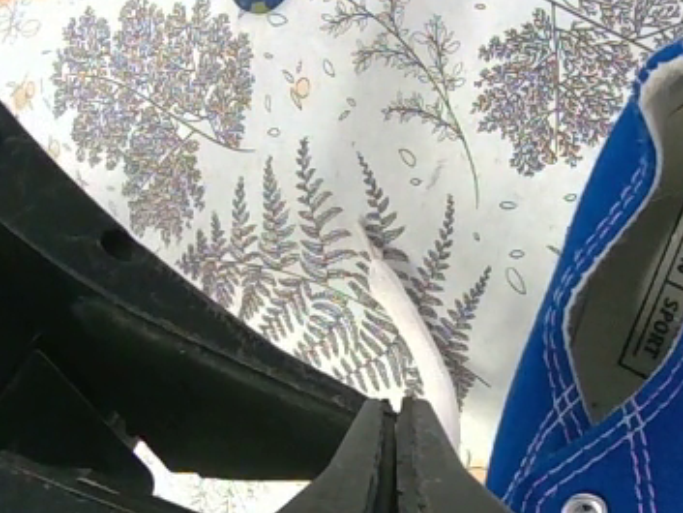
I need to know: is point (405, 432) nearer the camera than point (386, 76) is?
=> Yes
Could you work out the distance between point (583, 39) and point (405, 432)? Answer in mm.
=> Around 163 mm
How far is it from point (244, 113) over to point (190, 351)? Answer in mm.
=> Around 191 mm
